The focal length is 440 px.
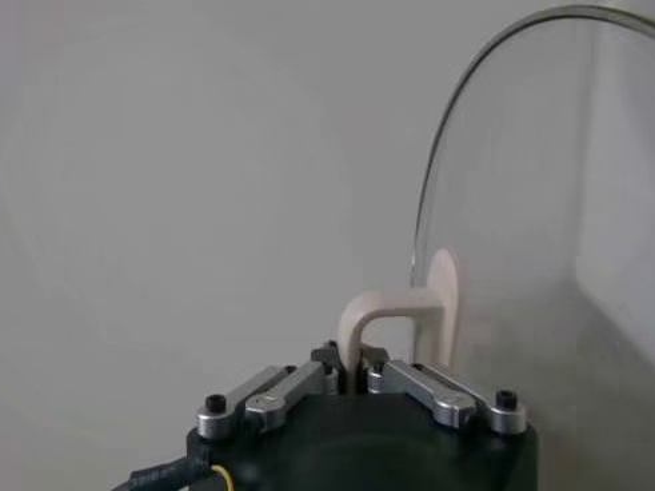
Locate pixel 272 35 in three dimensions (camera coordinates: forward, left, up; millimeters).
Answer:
(538, 67, 258)

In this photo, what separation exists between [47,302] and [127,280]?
15.6 centimetres

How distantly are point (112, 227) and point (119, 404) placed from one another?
34.2cm

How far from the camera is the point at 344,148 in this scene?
58.3cm

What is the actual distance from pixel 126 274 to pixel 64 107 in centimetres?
25.4

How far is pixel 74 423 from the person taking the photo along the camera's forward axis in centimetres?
80.7

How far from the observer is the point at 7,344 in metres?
0.76

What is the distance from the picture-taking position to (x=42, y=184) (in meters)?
0.64

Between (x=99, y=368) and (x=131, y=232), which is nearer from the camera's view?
(x=131, y=232)

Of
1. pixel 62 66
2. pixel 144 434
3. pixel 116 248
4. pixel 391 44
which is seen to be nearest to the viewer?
pixel 391 44

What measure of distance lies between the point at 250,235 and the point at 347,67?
0.871ft

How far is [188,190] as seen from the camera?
623mm

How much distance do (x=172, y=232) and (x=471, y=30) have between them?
48.3 centimetres

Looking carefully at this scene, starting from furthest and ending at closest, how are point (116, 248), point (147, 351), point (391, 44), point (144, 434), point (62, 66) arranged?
point (144, 434)
point (147, 351)
point (116, 248)
point (62, 66)
point (391, 44)

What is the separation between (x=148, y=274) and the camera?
67.8cm

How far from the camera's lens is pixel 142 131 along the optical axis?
59.9 cm

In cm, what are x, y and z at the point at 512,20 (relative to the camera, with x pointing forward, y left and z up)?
(51.2, -21.6, 26.2)

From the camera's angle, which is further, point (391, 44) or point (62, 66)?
point (62, 66)

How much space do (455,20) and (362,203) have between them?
248mm

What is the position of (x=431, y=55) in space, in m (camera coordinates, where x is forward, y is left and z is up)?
(0.533, -0.126, 0.230)

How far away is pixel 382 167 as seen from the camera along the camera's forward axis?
1.929 feet

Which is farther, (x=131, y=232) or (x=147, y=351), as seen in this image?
(x=147, y=351)

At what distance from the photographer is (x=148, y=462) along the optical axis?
2.693 ft
